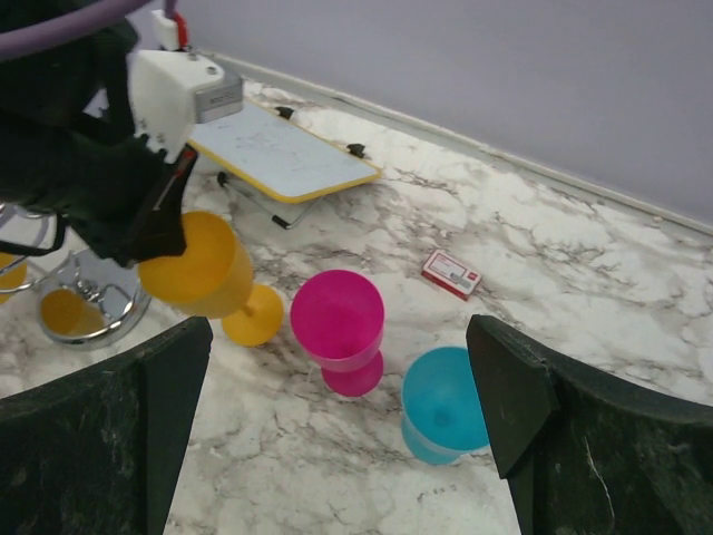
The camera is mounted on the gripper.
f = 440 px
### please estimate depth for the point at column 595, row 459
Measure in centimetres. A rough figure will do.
Approximately 7 centimeters

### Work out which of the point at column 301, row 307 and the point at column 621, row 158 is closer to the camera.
The point at column 301, row 307

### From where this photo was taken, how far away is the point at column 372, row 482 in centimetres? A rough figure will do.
Approximately 46 centimeters

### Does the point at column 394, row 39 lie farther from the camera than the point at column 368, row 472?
Yes

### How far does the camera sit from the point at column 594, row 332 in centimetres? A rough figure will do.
Approximately 53 centimeters

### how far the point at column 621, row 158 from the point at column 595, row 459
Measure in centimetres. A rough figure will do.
Approximately 63 centimeters

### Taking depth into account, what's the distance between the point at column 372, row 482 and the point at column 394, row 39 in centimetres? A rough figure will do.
Approximately 57 centimeters

